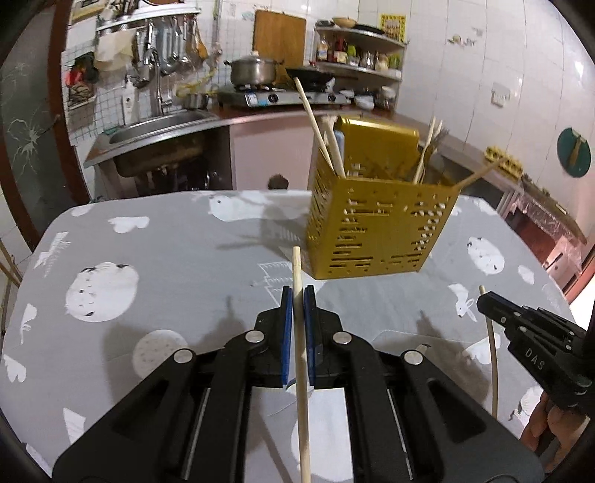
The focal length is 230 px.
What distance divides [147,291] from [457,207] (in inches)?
22.88

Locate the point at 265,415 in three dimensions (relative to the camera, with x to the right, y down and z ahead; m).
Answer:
(-0.026, 0.145, 0.144)

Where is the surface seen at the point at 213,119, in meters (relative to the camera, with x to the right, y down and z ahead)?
(-0.348, -0.486, 0.818)

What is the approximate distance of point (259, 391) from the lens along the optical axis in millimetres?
160

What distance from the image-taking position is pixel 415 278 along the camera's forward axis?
27.1cm

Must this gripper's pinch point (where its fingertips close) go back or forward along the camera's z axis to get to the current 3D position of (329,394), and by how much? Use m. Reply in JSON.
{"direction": "forward", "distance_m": 0.032}

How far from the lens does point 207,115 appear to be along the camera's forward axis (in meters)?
0.878

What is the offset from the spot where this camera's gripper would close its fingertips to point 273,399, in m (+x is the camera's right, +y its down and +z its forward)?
(-0.020, 0.101, 0.025)

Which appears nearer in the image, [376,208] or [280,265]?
[376,208]

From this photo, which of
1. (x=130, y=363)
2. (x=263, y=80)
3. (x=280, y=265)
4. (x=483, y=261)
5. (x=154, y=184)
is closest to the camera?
(x=130, y=363)

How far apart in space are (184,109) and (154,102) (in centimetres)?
19.2

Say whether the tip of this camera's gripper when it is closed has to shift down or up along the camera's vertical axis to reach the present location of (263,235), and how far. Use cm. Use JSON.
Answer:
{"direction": "up", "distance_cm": 3.7}

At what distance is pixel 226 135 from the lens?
0.905 meters

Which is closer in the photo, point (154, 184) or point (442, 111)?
point (154, 184)

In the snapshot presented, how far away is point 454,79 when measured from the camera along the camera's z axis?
3.613 ft

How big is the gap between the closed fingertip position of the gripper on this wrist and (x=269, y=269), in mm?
135

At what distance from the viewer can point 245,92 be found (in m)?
0.918

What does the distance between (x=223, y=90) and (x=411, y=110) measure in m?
1.452

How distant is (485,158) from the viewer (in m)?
1.023

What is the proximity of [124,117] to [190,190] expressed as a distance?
637 millimetres

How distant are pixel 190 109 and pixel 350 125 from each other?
1202mm

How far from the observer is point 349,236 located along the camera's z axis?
0.226 meters

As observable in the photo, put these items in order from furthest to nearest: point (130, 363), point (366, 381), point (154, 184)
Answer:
point (154, 184)
point (130, 363)
point (366, 381)

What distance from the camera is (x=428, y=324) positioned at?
0.218 m

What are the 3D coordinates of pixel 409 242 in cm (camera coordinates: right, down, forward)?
(13.0, 0.7, 24.3)

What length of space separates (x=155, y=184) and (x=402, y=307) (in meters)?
1.392

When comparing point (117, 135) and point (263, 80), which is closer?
point (117, 135)
